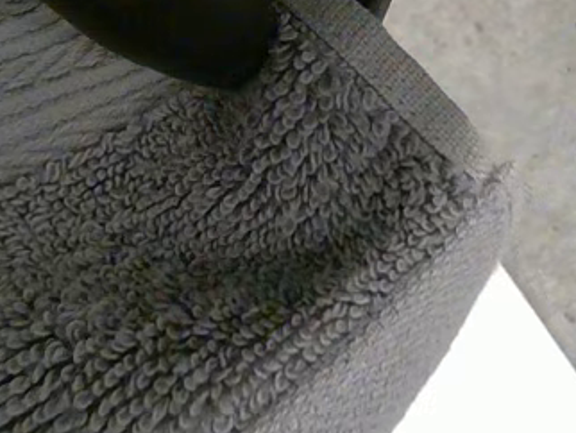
Q1. So how far is pixel column 451, row 0 from pixel column 526, row 95?
A. 2 centimeters
B. 9 centimeters
C. 4 centimeters
A1. B

Q2. So how far is pixel column 507, row 353 from pixel column 550, row 194?
A. 19 centimeters
B. 12 centimeters
A2. B

Q3. So how far is pixel column 423, row 33 from pixel column 530, row 104?
A. 18 centimeters
B. 9 centimeters
C. 35 centimeters
A3. B

